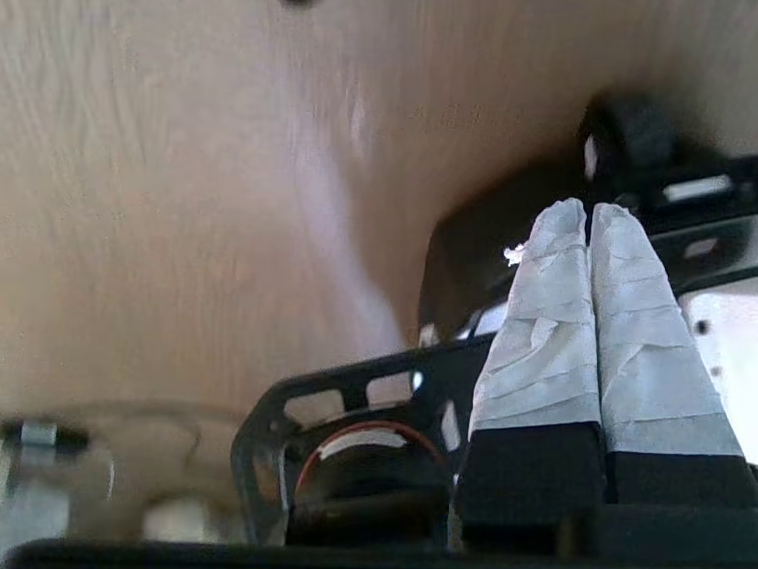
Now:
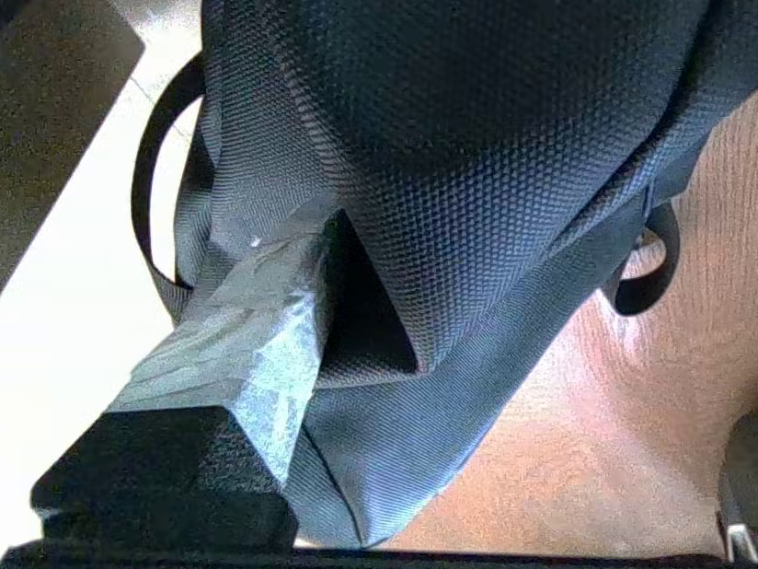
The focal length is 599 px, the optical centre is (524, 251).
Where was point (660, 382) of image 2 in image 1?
[380, 183]
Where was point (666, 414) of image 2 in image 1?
[383, 223]
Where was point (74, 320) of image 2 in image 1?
out of view
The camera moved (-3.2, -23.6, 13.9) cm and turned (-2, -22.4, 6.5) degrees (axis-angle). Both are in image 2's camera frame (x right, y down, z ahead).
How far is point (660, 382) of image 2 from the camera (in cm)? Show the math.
In image 1: (380, 183)
Lens distortion: small
Without the rotation = (380, 183) rotated by (2, 22.4, -6.5) degrees = (609, 166)
Disparity in y = 166 − 382 = -216 px
Pixels from centre = 166 − 251 = -85 px
Depth = (focal length × move down − pixels from centre × move ahead) ÷ disparity = (599 × (-23.6) − (-85) × 13.9) ÷ (-216) = (-14136.4 − (-1181.5)) ÷ (-216) = -12954.9 ÷ (-216) = 60.0 cm
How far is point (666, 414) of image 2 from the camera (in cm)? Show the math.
In image 1: (383, 223)
Lens distortion: small
Without the rotation = (383, 223) rotated by (2, 22.4, -6.5) degrees = (617, 205)
Disparity in y = 205 − 414 = -209 px
Pixels from centre = 205 − 251 = -46 px
Depth = (focal length × move down − pixels from centre × move ahead) ÷ disparity = (599 × (-23.6) − (-46) × 13.9) ÷ (-209) = (-14136.4 − (-639.4)) ÷ (-209) = -13497 ÷ (-209) = 64.6 cm
